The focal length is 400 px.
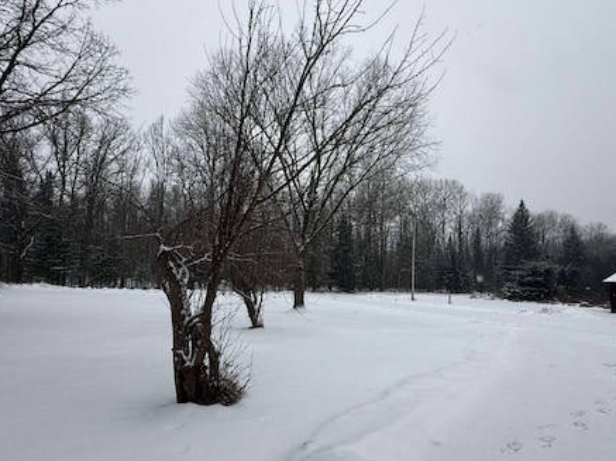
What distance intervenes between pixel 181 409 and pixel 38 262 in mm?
35219

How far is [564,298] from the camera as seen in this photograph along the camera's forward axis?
3548cm

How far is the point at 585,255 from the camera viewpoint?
42.7m

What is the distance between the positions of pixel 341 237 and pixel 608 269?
27.5 m

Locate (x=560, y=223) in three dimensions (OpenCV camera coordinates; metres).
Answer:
(41.36, -1.13, 62.95)

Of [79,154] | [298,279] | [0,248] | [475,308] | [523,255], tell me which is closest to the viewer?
[0,248]

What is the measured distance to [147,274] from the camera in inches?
1220

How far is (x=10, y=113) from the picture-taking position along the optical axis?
719cm

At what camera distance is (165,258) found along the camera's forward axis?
3662 mm

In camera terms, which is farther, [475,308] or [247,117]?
[475,308]

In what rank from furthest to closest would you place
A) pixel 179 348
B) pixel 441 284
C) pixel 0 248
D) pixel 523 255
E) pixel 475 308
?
pixel 441 284 > pixel 523 255 > pixel 475 308 > pixel 0 248 > pixel 179 348

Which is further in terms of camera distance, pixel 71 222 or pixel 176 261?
pixel 71 222

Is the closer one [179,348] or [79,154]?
[179,348]

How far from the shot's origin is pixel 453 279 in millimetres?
45526

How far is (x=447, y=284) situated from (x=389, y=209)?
1148cm

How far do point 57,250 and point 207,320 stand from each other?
34.6 m

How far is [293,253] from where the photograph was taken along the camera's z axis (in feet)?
30.9

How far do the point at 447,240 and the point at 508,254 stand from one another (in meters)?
15.4

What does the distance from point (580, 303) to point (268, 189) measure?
33.9 m

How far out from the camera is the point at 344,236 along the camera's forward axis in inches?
1651

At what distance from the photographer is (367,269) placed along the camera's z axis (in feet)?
150

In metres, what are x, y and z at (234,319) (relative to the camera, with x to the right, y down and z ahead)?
(-1.93, 2.38, 10.61)

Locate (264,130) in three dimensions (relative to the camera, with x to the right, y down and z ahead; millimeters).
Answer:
(-453, -1053, 4333)
